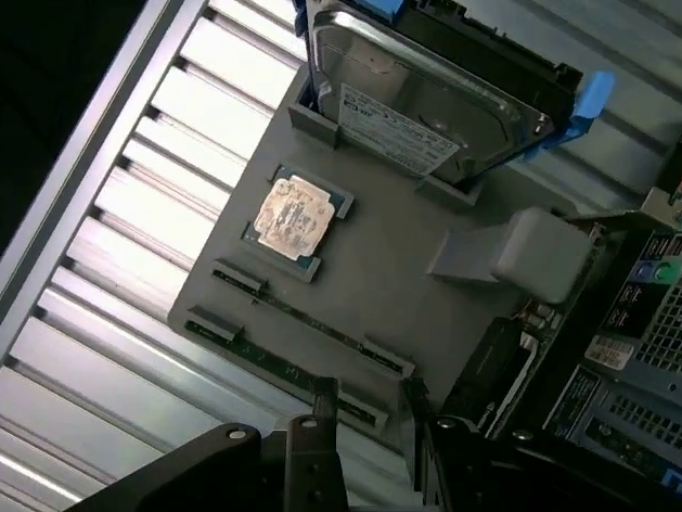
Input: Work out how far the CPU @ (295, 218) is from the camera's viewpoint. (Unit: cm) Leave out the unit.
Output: 27.7
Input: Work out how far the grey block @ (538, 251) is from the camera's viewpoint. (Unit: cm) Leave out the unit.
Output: 15.5
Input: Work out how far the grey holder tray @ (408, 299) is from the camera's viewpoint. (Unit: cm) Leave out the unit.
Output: 29.2
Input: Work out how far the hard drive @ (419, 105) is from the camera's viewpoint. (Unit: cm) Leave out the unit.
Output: 17.8
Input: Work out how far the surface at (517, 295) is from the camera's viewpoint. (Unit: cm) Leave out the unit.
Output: 29.4
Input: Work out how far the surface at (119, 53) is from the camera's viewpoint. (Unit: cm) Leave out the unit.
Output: 29.8
